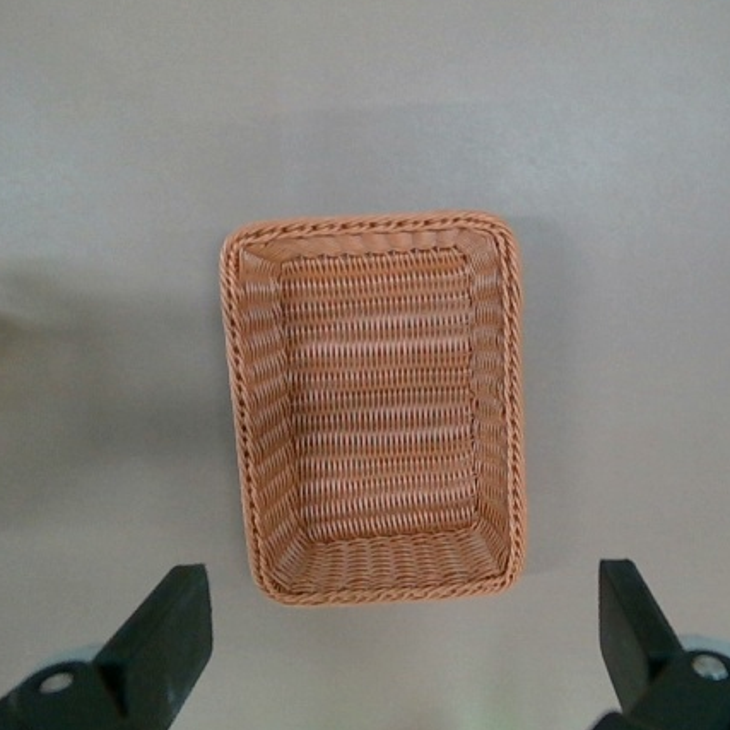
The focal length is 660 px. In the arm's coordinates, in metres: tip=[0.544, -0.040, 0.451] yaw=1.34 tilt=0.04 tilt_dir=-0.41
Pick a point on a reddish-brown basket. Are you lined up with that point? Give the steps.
Reddish-brown basket: pixel (373, 325)
Going straight down, the gripper lands at: (435, 321)
Error right in the picture ≈ -0.057 m
Error up in the picture ≈ -0.003 m
Picture right, in the arm's axes = (cos(yaw), sin(yaw)) = (cos(1.34), sin(1.34)) = (0.229, 0.973)
Picture up, in the arm's axes = (-sin(yaw), cos(yaw)) = (-0.973, 0.229)
Move = error right × picture right + error up × picture up = -0.057 × (0.229, 0.973) + (-0.003) × (-0.973, 0.229) = (-0.010, -0.056) m
Target = tip + move = (0.544, -0.040) + (-0.010, -0.056) = (0.534, -0.096) m
Distance to move = √((-0.010)² + (-0.056)²) = 0.057 m
Lined up (within 0.02 m)? 0.057 ≥ 0.02, so no
